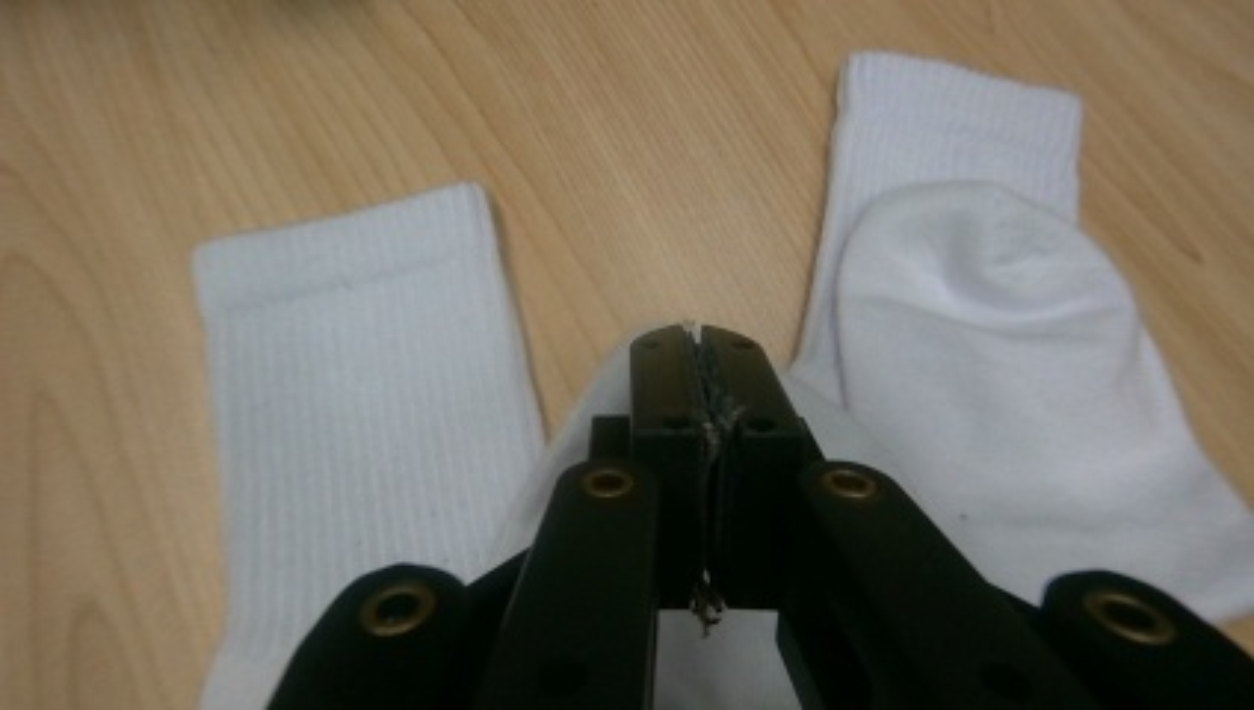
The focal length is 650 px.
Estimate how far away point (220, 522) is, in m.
0.138
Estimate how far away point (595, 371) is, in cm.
15.6
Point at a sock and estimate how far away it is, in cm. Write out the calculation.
Position in the image: (380, 436)
Opposite edges: (219, 448), (539, 444)
Size in pixels = √((539 - 219)² + (448 - 444)²) = 320 px
Physical size ≈ 7.1 cm
Depth = focal length × physical size / size in pixels = 650 × 7.1 / 320 = 14.4 cm
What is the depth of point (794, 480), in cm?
7.5
